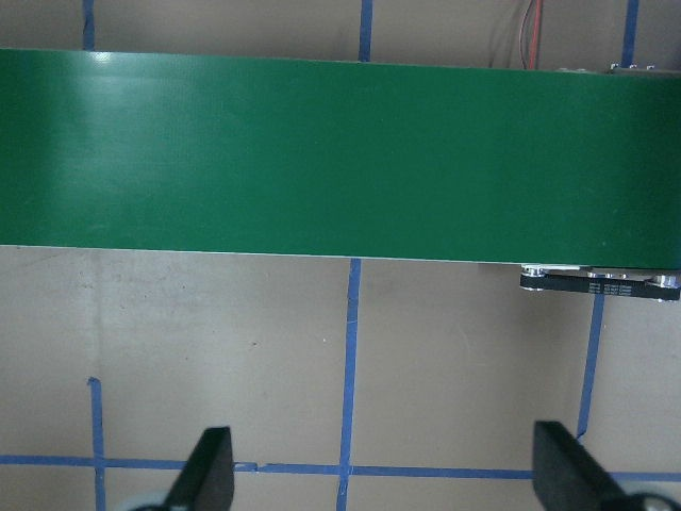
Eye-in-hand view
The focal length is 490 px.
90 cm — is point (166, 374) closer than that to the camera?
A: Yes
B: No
A

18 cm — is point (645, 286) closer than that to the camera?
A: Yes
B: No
B

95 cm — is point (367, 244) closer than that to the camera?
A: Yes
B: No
A

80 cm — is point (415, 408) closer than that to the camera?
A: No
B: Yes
B

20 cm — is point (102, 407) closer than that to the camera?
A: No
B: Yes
A

